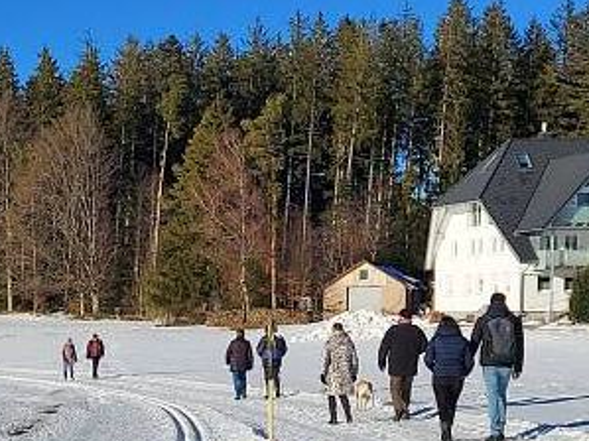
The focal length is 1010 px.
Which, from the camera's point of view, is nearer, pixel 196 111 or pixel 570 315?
pixel 570 315

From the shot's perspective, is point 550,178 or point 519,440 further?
point 550,178

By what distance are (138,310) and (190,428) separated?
4865cm

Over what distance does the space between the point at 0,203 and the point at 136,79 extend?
15.9 meters

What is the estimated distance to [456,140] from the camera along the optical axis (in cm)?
7436

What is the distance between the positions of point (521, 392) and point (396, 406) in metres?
5.52

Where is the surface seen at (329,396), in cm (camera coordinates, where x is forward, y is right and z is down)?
(1652, 56, 287)

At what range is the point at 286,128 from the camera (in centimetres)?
7806

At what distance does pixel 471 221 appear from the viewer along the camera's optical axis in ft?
186

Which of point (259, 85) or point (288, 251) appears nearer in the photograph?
point (288, 251)

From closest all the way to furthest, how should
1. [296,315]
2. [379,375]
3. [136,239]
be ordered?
[379,375], [296,315], [136,239]

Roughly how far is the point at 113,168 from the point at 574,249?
99.7 feet

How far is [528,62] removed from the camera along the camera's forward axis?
79559 mm

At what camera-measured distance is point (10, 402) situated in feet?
75.8

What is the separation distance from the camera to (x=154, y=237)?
65.8 metres

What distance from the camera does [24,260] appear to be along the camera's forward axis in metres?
64.4

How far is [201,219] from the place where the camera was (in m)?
58.1

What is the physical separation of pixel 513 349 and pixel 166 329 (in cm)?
3848

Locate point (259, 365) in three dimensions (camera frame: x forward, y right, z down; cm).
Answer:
(3231, -115, 463)

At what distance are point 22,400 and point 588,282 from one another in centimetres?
2765

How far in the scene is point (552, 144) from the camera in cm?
5961

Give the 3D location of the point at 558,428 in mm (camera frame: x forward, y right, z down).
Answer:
(14989, 3747, 2995)

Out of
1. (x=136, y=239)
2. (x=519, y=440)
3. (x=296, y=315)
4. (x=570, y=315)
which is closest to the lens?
(x=519, y=440)
